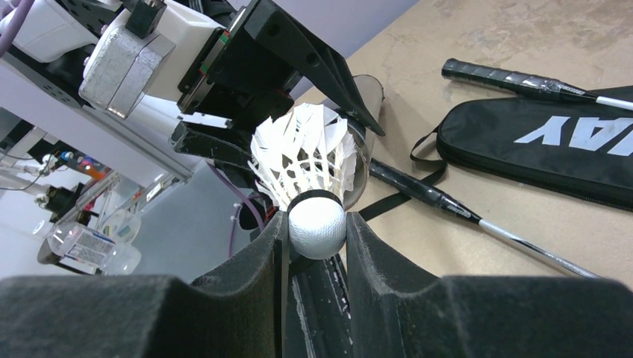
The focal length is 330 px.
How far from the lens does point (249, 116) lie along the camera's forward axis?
0.259 metres

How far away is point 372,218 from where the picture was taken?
0.446 metres

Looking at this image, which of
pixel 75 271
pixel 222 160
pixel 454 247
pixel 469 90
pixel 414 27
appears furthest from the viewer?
pixel 75 271

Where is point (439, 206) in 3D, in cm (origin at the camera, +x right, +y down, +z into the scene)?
(13.8, 2.7, 38.2)

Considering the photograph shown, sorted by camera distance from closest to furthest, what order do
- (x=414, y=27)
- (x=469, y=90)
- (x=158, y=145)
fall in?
(x=469, y=90) → (x=414, y=27) → (x=158, y=145)

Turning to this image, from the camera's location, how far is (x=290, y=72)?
24.8 centimetres

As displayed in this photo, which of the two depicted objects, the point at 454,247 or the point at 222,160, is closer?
the point at 222,160

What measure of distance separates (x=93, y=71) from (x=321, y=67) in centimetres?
12.5

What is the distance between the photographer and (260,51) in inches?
8.28

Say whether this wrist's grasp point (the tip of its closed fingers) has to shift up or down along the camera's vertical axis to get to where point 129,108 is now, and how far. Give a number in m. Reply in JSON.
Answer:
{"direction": "up", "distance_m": 0.054}

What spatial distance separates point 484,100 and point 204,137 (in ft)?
1.220

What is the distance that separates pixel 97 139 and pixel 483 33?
0.939 meters

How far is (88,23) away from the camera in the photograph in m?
0.274

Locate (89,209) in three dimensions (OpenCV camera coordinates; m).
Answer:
(-1.065, 0.117, 1.468)

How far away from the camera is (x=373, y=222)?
0.443 meters

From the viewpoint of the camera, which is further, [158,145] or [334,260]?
[158,145]

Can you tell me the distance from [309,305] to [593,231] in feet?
1.045

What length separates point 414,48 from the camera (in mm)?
596

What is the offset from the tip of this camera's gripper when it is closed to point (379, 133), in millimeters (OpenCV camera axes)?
(45, -54, 98)

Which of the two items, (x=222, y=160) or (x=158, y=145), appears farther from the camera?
(x=158, y=145)

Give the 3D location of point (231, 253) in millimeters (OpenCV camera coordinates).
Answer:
(-161, 122, 569)

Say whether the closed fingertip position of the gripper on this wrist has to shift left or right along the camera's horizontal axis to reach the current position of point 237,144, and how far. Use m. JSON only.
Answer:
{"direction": "left", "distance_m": 0.061}

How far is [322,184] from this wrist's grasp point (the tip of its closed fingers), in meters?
0.015

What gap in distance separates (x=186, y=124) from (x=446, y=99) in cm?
39.7

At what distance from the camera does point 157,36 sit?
0.546 ft

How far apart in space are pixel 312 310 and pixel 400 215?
0.549 feet

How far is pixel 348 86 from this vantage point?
0.240 m
